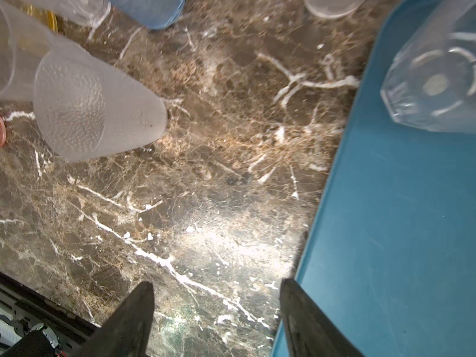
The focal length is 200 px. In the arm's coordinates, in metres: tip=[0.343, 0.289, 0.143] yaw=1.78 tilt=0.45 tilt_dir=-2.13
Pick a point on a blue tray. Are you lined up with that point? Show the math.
Blue tray: pixel (401, 269)
Where the gripper would land: (257, 208)
Gap right in the picture: about 0.130 m
Gap up in the picture: about -0.038 m
Picture right, in the arm's axes = (cos(yaw), sin(yaw)) = (cos(1.78), sin(1.78)) = (-0.208, 0.978)
Picture up, in the arm's axes = (-sin(yaw), cos(yaw)) = (-0.978, -0.208)
Move = gap right * picture right + gap up * picture up = 0.130 * (-0.208, 0.978) + (-0.038) * (-0.978, -0.208) = (0.010, 0.135) m
New position = tip + move = (0.343, 0.289) + (0.010, 0.135) = (0.353, 0.424) m
Length of the move = sqrt(0.010^2 + 0.135^2) = 0.135 m
Lined up (within 0.02 m)? 0.135 >= 0.02, so no
